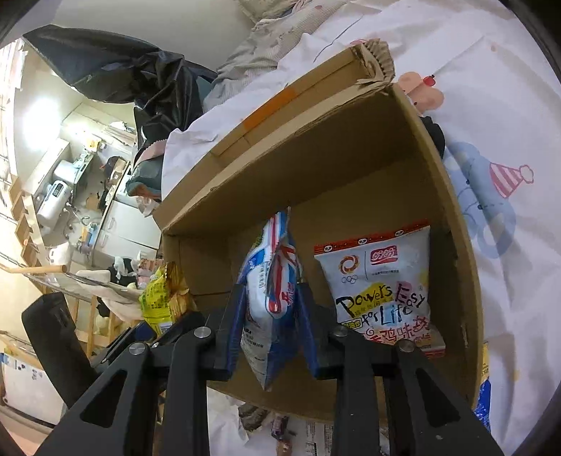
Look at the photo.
[INFO] point (95, 209) range from camera: 217.8cm
[INFO] point (320, 371) range from camera: 6.4cm
[INFO] point (420, 133) range from camera: 8.4cm
[INFO] point (403, 306) range from camera: 13.8cm
[INFO] point (412, 229) range from camera: 14.5cm
[INFO] point (384, 279) range from camera: 14.5cm
[INFO] sensor-to-point (375, 153) distance: 16.2cm
[INFO] distance from point (320, 371) to point (384, 279): 10.2cm
